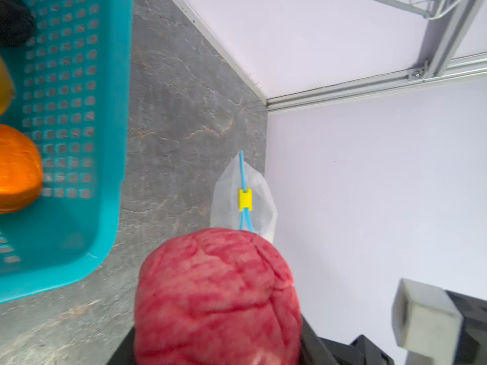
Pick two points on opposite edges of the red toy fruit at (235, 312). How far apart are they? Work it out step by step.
Physical size ≈ 5.3 cm
Edges: (134, 312), (300, 312)
Apparent size = 300 − 134 = 166 px
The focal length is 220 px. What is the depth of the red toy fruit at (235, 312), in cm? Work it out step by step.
Depth = focal length × physical size ÷ apparent size = 220 × 5.3 ÷ 166 = 7.0 cm
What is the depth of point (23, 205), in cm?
16.1
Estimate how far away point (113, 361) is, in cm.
6.6
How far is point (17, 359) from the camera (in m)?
0.201
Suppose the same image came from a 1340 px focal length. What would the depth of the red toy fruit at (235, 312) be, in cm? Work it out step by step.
Depth = focal length × physical size ÷ apparent size = 1340 × 5.3 ÷ 166 = 42.8 cm
